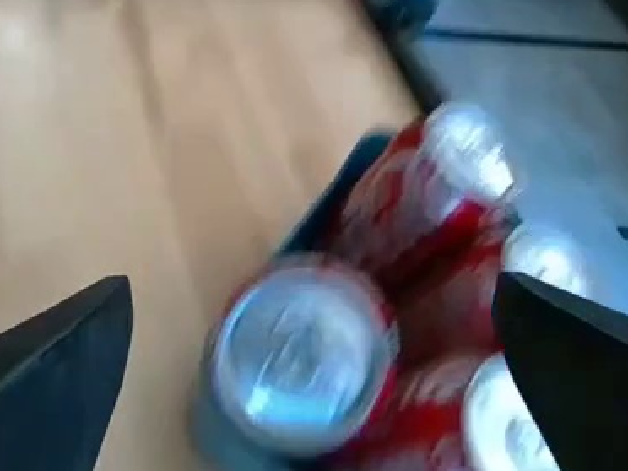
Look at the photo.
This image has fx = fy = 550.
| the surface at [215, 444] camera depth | 9.3 inches |
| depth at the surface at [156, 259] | 11.8 inches |
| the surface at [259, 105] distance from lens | 15.6 inches |
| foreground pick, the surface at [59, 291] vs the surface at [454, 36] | The surface at [59, 291] |
